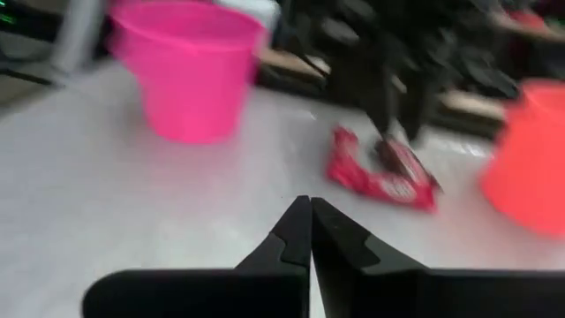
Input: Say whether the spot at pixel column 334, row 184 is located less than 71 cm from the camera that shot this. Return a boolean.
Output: true
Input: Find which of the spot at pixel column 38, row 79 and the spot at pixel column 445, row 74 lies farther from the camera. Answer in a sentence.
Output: Between the spot at pixel column 38, row 79 and the spot at pixel column 445, row 74, the object deeper in the scene is the spot at pixel column 38, row 79.
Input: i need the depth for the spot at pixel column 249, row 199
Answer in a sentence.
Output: In camera coordinates, the spot at pixel column 249, row 199 has a depth of 27.2 cm.
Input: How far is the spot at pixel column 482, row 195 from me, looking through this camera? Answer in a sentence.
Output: The spot at pixel column 482, row 195 lies at roughly 34.6 cm from the camera.
